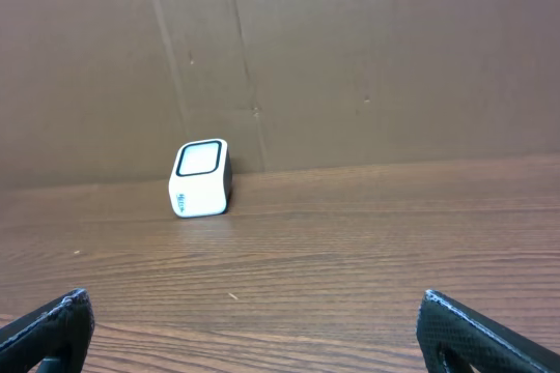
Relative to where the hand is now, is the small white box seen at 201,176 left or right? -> left
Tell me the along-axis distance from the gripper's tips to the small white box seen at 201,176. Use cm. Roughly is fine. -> 41
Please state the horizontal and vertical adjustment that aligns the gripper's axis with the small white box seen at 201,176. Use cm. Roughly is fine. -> left: 8, down: 14
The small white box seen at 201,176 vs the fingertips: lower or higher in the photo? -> higher
